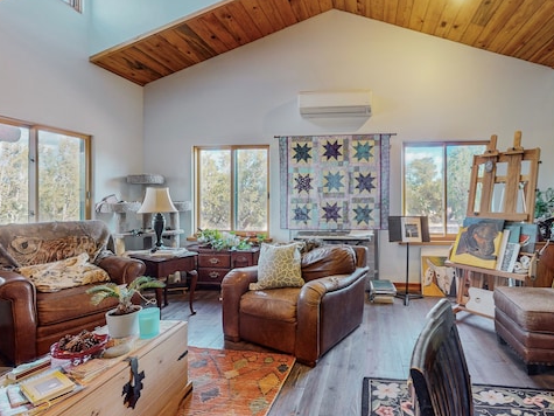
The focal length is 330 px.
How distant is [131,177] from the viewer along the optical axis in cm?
470

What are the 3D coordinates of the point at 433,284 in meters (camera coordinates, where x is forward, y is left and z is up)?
(4.07, -2.04, -0.99)

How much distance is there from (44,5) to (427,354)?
4.72m

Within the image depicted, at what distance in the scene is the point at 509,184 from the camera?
3.08m

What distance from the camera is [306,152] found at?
4.50 metres

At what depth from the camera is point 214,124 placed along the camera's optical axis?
15.9 feet

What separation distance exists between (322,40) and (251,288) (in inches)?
137

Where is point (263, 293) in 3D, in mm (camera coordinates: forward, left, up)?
(2798, 103, -719)

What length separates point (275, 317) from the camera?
263cm

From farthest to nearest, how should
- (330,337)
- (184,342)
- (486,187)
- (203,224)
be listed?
(203,224), (486,187), (330,337), (184,342)

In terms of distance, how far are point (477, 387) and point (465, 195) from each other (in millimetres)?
2665

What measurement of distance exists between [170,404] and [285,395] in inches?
26.7

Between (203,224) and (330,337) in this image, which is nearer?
(330,337)

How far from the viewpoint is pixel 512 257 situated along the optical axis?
112 inches

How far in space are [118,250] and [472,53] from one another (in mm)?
5123

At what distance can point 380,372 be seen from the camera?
2.32 m

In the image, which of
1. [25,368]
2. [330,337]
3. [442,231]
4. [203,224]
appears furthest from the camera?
[203,224]

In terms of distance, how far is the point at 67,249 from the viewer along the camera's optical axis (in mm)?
3354

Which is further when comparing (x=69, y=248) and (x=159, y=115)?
(x=159, y=115)

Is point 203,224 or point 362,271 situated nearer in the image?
point 362,271

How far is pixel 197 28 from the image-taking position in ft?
13.2

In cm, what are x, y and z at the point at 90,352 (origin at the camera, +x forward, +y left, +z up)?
(167, 87, -68)

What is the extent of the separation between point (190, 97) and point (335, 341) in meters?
3.92
